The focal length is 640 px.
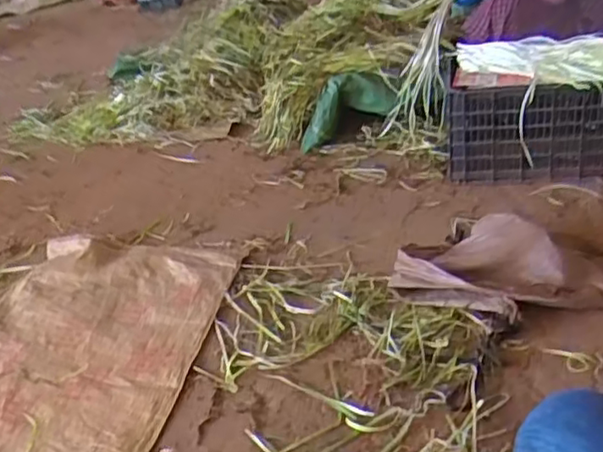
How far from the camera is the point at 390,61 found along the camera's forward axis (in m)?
2.04

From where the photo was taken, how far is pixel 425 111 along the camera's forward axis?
7.171ft

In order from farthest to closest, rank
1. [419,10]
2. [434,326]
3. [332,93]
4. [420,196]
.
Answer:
[419,10] → [332,93] → [420,196] → [434,326]

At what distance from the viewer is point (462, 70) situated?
185.5 cm

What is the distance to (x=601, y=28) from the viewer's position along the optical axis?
191.6 centimetres

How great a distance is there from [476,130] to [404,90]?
1.547ft

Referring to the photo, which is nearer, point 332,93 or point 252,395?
point 252,395

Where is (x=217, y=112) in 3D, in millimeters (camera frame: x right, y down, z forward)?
(-316, -428, 2406)

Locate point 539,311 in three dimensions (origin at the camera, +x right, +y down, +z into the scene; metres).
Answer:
(0.461, 0.165, 1.209)

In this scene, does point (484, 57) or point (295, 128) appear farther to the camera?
point (295, 128)

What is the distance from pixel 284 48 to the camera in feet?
6.74

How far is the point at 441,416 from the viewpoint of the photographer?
1045 millimetres

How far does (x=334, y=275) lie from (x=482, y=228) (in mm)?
354

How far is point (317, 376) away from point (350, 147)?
1.12 m

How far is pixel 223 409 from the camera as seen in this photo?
45.25 inches

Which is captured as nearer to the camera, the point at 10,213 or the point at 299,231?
the point at 299,231

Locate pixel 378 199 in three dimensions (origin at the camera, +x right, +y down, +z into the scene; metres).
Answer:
(0.221, -0.076, 1.800)

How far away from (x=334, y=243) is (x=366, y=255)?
0.09 metres

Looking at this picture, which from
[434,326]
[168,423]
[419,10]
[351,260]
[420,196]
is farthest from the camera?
[419,10]

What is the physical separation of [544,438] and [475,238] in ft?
3.15

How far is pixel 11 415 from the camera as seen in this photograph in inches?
46.75

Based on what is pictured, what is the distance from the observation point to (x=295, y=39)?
2.10m

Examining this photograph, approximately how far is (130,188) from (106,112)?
52.3cm
